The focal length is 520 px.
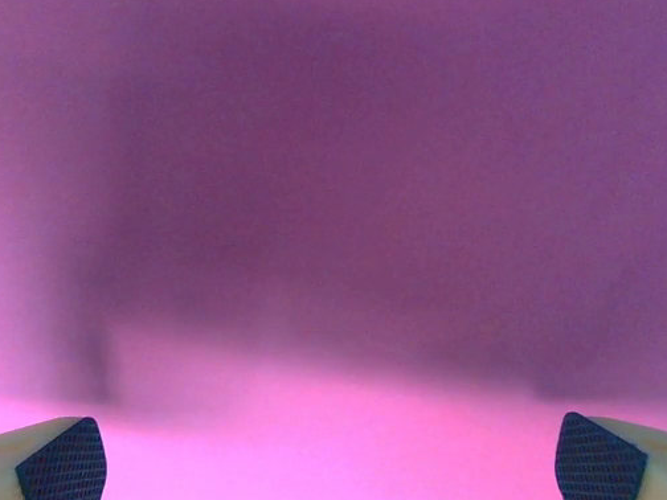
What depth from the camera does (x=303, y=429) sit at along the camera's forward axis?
107 millimetres

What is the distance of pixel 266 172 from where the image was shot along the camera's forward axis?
3.62 inches

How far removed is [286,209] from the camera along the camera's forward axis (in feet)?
0.308

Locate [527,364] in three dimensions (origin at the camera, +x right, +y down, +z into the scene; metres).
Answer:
(0.039, 0.023, 0.103)

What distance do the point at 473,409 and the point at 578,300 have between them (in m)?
0.030

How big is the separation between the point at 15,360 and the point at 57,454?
0.109 ft

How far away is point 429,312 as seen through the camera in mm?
100

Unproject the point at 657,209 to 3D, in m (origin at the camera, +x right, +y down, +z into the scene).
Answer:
(0.059, -0.007, 0.095)

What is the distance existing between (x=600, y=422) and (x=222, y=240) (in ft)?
0.234

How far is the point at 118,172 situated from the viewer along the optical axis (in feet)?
0.301

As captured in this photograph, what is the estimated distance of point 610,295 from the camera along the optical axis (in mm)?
99

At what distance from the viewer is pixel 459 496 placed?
112 millimetres

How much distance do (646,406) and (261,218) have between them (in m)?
0.087

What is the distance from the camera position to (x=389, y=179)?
0.304 ft

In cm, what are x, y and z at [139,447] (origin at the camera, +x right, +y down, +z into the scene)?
(-4.1, 4.2, 10.8)

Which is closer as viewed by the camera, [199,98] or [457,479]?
[199,98]

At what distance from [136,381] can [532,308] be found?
0.080 metres

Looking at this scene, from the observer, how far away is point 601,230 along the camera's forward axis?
0.314 feet
